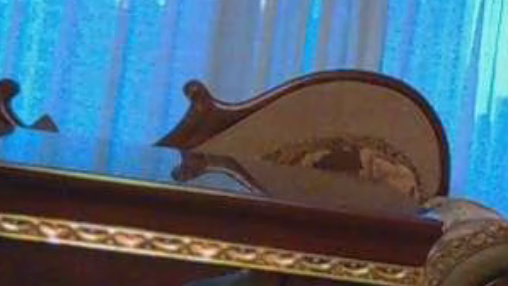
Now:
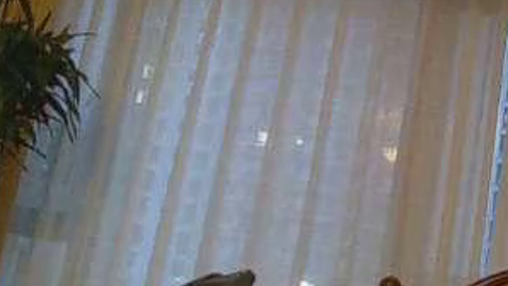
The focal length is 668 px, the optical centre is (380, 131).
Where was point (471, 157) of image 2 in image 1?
out of view
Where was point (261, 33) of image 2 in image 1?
out of view
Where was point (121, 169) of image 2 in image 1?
out of view
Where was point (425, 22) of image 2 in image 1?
out of view
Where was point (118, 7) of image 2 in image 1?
out of view
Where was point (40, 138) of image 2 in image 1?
out of view
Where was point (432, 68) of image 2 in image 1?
out of view
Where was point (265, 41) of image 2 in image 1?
out of view
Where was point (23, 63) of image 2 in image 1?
out of view
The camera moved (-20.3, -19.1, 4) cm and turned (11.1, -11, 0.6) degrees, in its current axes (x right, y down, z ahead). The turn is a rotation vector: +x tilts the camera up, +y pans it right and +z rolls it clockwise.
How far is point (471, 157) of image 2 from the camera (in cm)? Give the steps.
In image 1: out of view, so can't triangulate
Estimated depth ≈ 267.8 cm
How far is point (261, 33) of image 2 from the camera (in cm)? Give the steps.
In image 1: out of view, so can't triangulate
Estimated depth ≈ 286.2 cm
